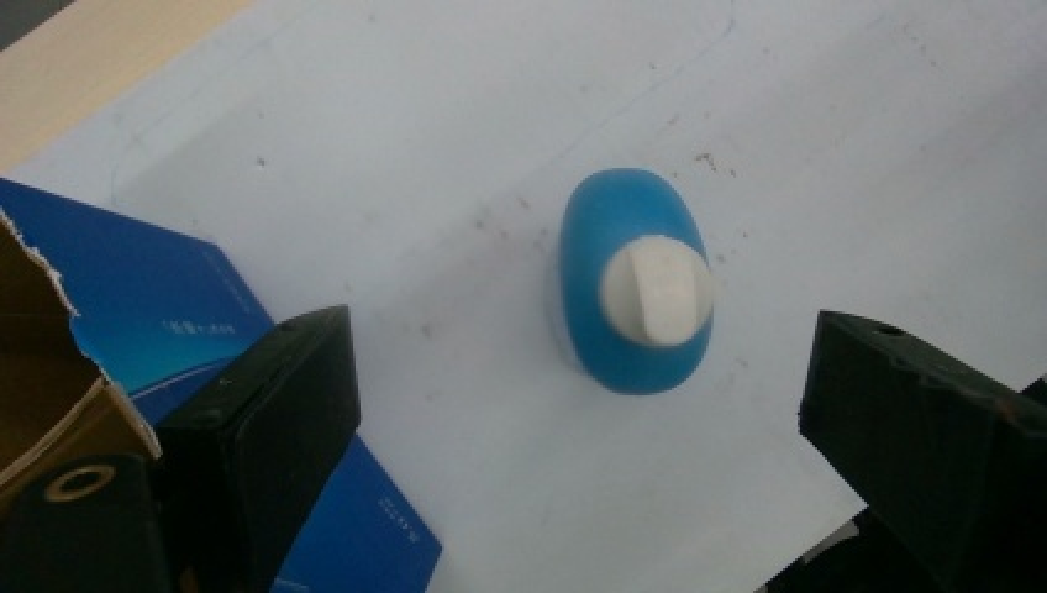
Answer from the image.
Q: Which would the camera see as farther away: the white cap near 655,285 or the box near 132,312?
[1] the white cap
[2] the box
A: 2
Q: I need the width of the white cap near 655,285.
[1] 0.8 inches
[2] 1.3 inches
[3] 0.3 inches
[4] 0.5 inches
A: 2
